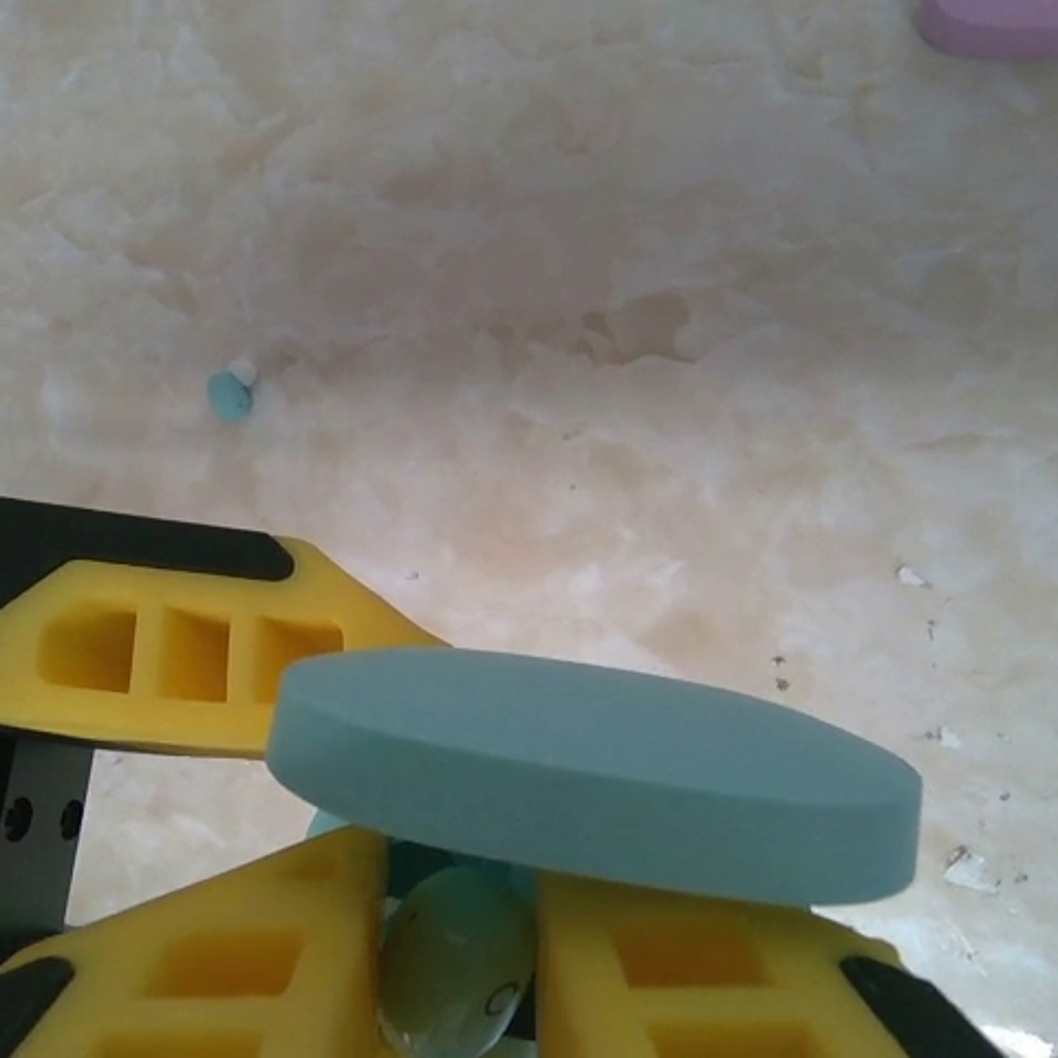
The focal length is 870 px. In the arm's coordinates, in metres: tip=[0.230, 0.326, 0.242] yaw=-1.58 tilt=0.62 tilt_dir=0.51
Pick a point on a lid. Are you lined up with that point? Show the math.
Lid: at (587, 772)
Going straight down, the gripper lands at: (460, 865)
Offset right in the image: about 0.019 m
Offset up in the image: about 0.016 m
Image right, in the arm's axes = (cos(yaw), sin(yaw)) = (cos(-1.58), sin(-1.58)) = (-0.009, -1.000)
Image up, in the arm's axes = (-sin(yaw), cos(yaw)) = (1.000, -0.009)
Move = offset right * image right + offset up * image up = 0.019 * (-0.009, -1.000) + 0.016 * (1.000, -0.009) = (0.016, -0.019) m
Goal = tip + move = (0.230, 0.326) + (0.016, -0.019) = (0.246, 0.307) m
Length of the move = sqrt(0.016^2 + (-0.019)^2) = 0.025 m
Lined up (within 0.02 m)? 0.025 >= 0.02, so no
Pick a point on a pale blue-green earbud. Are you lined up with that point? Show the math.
Pale blue-green earbud: at (450, 986)
Going straight down, the gripper lands at: (460, 865)
Offset right in the image: about 0.001 m
Offset up in the image: about -0.009 m
Image right, in the arm's axes = (cos(yaw), sin(yaw)) = (cos(-1.58), sin(-1.58)) = (-0.009, -1.000)
Image up, in the arm's axes = (-sin(yaw), cos(yaw)) = (1.000, -0.009)
Move = offset right * image right + offset up * image up = 0.001 * (-0.009, -1.000) + (-0.009) * (1.000, -0.009) = (-0.009, -0.001) m
Goal = tip + move = (0.230, 0.326) + (-0.009, -0.001) = (0.221, 0.325) m
Length of the move = sqrt((-0.009)^2 + (-0.001)^2) = 0.009 m
Lined up (within 0.02 m)? 0.009 < 0.02, so yes
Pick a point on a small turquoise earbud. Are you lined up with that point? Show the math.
Small turquoise earbud: at (232, 393)
Going straight down, the gripper lands at: (460, 865)
Offset right in the image: about -0.176 m
Offset up in the image: about 0.117 m
Image right, in the arm's axes = (cos(yaw), sin(yaw)) = (cos(-1.58), sin(-1.58)) = (-0.009, -1.000)
Image up, in the arm's axes = (-sin(yaw), cos(yaw)) = (1.000, -0.009)
Move = offset right * image right + offset up * image up = -0.176 * (-0.009, -1.000) + 0.117 * (1.000, -0.009) = (0.119, 0.175) m
Goal = tip + move = (0.230, 0.326) + (0.119, 0.175) = (0.349, 0.501) m
Length of the move = sqrt(0.119^2 + 0.175^2) = 0.212 m
Lined up (within 0.02 m)? 0.212 >= 0.02, so no
